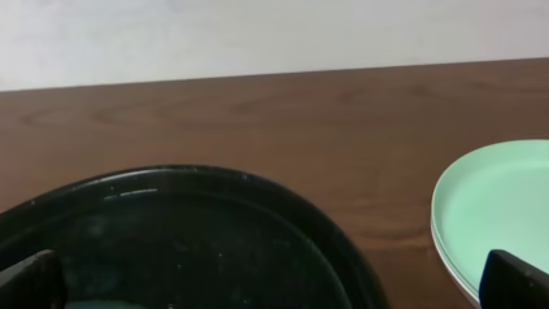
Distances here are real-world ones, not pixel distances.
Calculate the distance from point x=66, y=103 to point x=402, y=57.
Roughly 19.1 inches in a straight line.

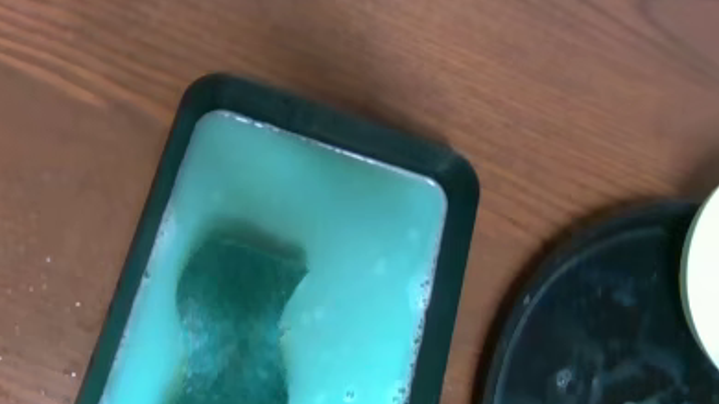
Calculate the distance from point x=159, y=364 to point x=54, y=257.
Roughly 3.4 inches in a straight line.

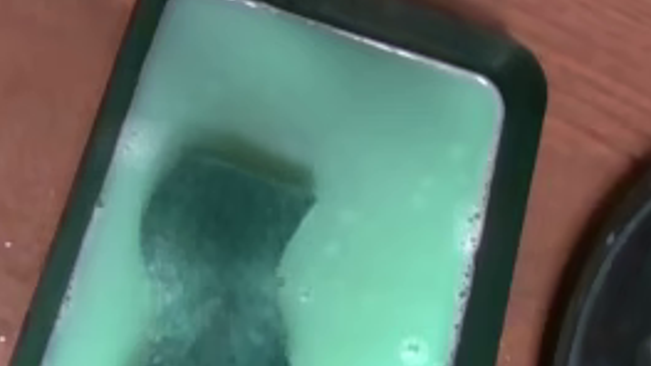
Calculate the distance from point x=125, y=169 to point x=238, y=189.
Roughly 2.0 inches in a straight line.

